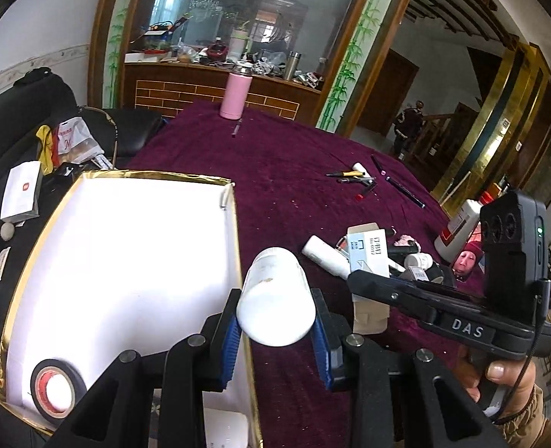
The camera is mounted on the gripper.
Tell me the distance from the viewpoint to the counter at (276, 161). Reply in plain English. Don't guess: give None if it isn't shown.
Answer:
From the lens, the counter at (276, 161) is about 20.1 inches away.
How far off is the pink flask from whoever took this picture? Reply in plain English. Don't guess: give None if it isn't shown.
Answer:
Measured from the camera, the pink flask is 23.0 inches away.
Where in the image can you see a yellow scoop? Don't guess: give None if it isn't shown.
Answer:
None
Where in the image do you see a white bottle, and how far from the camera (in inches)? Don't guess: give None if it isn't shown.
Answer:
(274, 300), 3.5 inches
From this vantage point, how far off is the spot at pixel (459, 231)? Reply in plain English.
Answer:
Relative to the camera, the spot at pixel (459, 231) sits at a depth of 15.7 inches.
